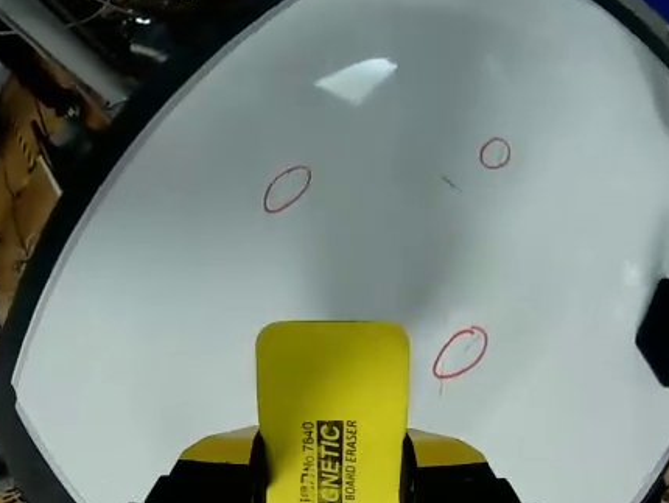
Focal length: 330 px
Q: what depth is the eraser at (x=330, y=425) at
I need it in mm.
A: I'd estimate 84 mm.
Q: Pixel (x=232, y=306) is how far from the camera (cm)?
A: Roughly 20.9 cm from the viewpoint.
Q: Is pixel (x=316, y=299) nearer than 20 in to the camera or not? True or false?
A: true
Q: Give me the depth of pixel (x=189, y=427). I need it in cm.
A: It's 19.4 cm away.
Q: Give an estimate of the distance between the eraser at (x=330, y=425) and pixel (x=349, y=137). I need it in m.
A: Looks like 0.193 m.
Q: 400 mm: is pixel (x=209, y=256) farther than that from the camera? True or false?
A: false
